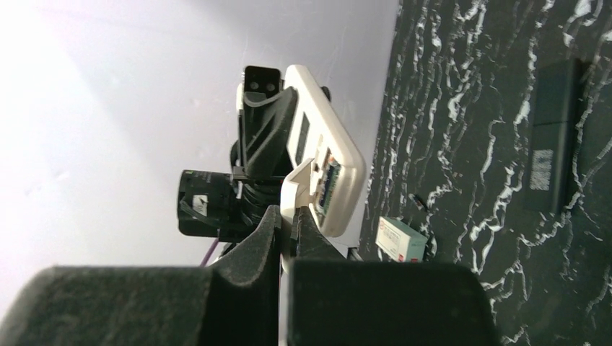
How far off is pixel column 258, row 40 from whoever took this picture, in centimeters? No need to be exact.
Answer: 66 centimeters from the camera.
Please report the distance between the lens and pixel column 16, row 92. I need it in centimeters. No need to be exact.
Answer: I'd estimate 60 centimeters.
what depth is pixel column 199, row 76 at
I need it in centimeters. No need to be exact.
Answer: Maybe 65 centimeters.
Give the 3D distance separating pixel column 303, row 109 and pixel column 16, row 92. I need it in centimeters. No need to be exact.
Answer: approx 69 centimeters
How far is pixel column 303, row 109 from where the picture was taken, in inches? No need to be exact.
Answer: Estimated at 8 inches.
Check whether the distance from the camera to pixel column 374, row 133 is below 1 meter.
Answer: yes
